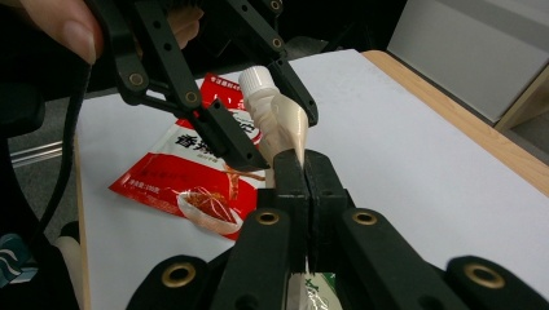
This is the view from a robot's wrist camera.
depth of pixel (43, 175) Pixel (43, 175) sits about 115.5 centimetres away.
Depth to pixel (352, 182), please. Its depth is about 33.9 centimetres.
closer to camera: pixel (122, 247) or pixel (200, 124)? Pixel (200, 124) is nearer the lens.
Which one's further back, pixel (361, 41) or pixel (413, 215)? Pixel (361, 41).
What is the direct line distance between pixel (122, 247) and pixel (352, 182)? Roughly 25.7 centimetres.
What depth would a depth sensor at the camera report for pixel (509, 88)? Pixel (509, 88) sits about 120.8 centimetres away.
